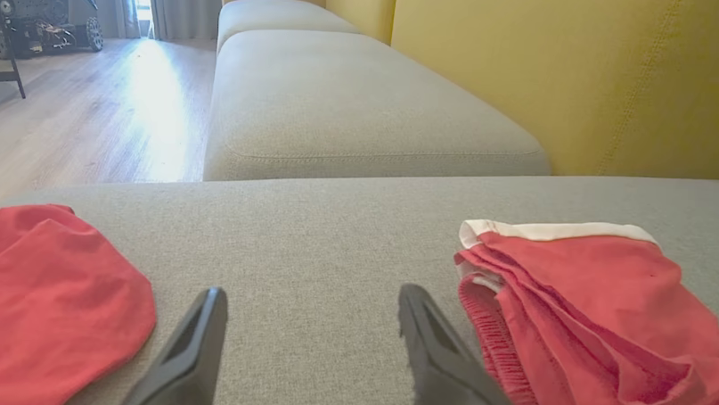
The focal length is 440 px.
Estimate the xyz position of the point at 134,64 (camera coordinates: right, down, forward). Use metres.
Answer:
(-1.361, -0.840, 2.616)

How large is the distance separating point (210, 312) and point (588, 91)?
79.6cm

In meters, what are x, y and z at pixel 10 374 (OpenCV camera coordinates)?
(-0.173, 0.084, 0.186)

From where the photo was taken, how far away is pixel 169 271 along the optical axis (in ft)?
0.993

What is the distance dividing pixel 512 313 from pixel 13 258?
27.2 cm

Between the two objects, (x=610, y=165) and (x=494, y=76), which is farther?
(x=494, y=76)

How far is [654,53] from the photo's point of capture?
0.673 meters

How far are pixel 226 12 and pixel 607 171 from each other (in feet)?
6.856

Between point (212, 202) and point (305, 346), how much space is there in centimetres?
21.5

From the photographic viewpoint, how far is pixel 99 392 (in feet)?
0.683

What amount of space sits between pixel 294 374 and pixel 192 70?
269.0cm

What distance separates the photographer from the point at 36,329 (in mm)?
202

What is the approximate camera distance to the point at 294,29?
5.533 ft

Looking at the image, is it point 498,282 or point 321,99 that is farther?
point 321,99

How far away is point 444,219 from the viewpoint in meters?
0.405

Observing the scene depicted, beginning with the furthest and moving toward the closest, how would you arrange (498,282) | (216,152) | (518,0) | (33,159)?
(33,159) → (518,0) → (216,152) → (498,282)

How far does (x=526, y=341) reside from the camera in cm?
21.2

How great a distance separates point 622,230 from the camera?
0.953 ft

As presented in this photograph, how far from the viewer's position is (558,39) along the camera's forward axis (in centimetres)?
82.8

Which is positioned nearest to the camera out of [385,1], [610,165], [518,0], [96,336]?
[96,336]

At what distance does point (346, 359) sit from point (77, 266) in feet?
0.541

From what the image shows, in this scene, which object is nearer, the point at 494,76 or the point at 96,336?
the point at 96,336

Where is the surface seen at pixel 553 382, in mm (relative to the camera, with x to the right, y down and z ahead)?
(91, 84, 202)
